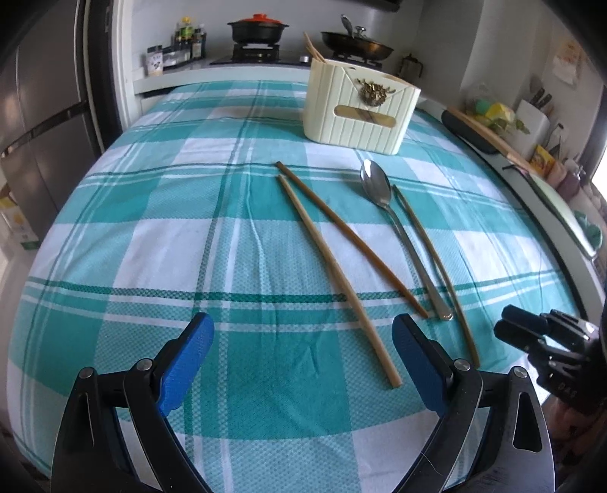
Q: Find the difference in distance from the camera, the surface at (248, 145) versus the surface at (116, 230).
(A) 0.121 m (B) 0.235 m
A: A
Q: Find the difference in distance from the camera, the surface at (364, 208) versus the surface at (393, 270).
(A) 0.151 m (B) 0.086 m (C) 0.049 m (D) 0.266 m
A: C
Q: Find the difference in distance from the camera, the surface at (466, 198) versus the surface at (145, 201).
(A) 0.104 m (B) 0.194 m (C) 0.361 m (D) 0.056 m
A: A
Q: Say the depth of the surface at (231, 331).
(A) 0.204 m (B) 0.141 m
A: B
